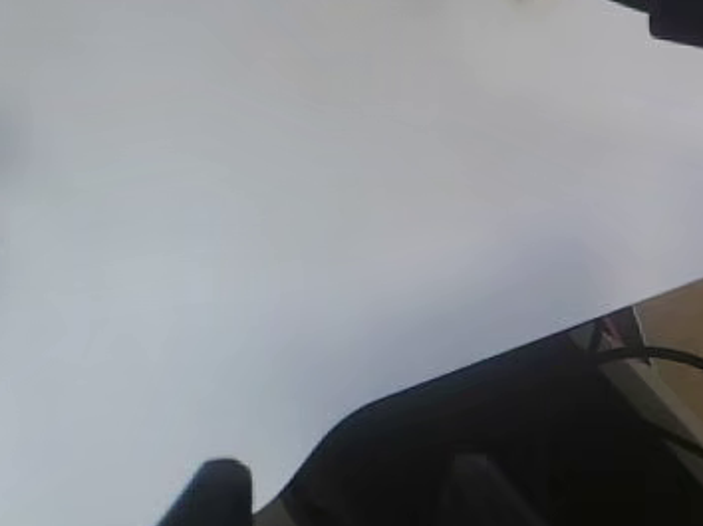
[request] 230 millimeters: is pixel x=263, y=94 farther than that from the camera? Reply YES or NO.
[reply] YES
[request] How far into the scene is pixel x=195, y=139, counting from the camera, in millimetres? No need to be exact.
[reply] about 335 millimeters
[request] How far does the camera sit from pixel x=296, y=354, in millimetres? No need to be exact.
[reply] about 352 millimeters
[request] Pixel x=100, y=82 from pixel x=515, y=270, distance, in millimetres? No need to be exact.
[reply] about 164 millimeters
